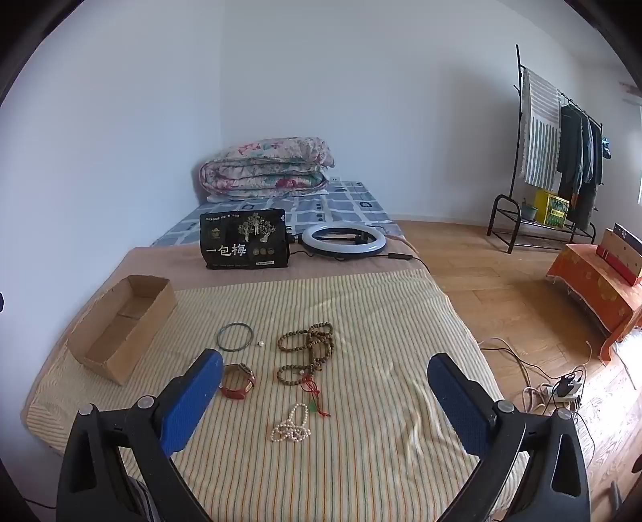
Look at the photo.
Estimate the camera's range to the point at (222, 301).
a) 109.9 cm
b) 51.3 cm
b)

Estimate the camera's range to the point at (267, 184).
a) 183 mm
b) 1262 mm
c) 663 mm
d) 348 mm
b)

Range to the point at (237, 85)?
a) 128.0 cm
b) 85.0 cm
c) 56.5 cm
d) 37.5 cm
a)

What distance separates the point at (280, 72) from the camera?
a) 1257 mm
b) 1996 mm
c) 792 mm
a)

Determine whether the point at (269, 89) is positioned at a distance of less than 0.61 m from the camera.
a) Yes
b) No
b)

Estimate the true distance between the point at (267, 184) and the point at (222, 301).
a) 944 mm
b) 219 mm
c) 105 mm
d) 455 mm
a)

